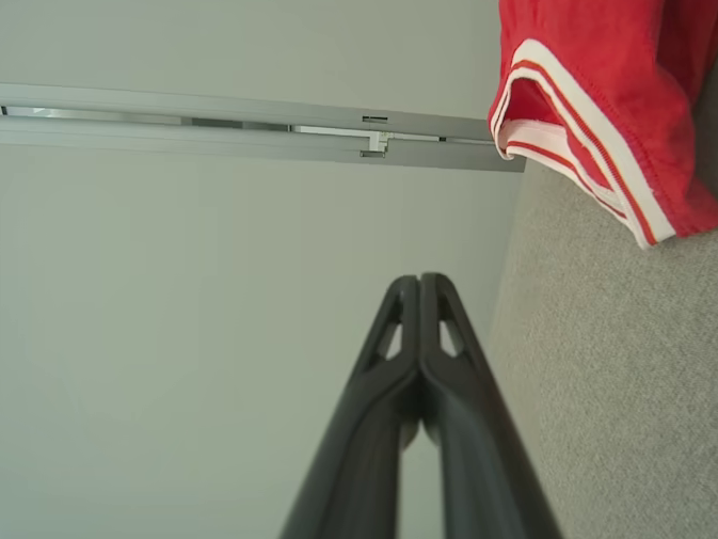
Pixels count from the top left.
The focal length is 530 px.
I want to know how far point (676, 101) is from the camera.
161 mm.
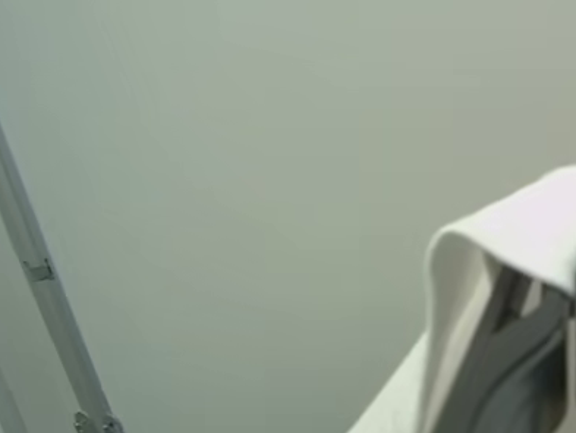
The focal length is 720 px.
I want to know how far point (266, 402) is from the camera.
946 mm.
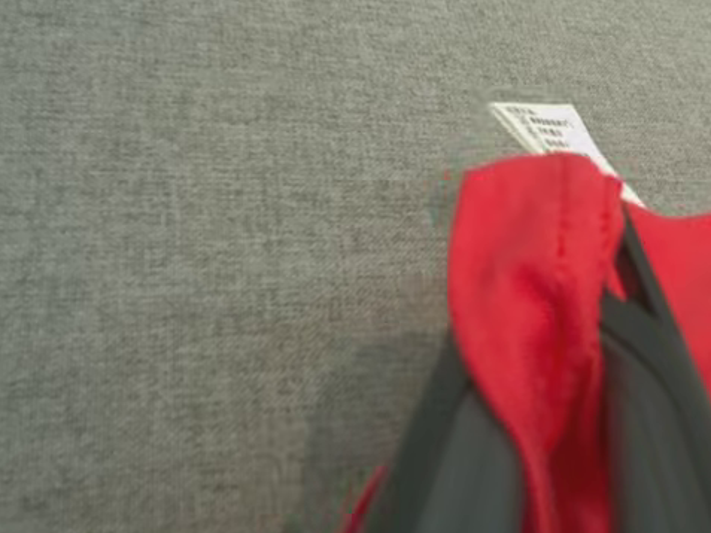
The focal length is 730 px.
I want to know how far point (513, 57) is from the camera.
185 mm.
